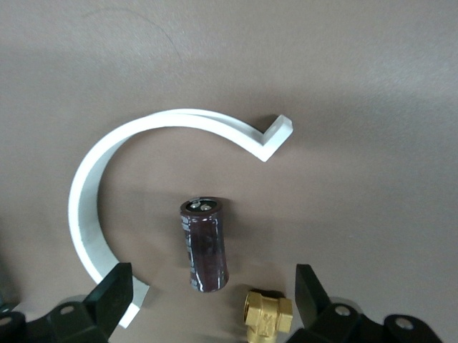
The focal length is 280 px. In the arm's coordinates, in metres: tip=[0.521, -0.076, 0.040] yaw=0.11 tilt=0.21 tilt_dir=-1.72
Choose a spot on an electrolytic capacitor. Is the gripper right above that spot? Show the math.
Electrolytic capacitor: pixel (205, 246)
Where the gripper would land: (217, 255)
Error right in the picture ≈ -0.007 m
Error up in the picture ≈ 0.008 m
Picture right, in the arm's axes = (cos(yaw), sin(yaw)) = (cos(0.11), sin(0.11)) = (0.994, 0.110)
Picture up, in the arm's axes = (-sin(yaw), cos(yaw)) = (-0.110, 0.994)
Move = error right × picture right + error up × picture up = -0.007 × (0.994, 0.110) + 0.008 × (-0.110, 0.994) = (-0.008, 0.007) m
Target = tip + move = (0.521, -0.076) + (-0.008, 0.007) = (0.513, -0.069) m
Distance to move = √((-0.008)² + 0.007²) = 0.011 m
Lined up (within 0.02 m)? 0.011 < 0.02, so yes
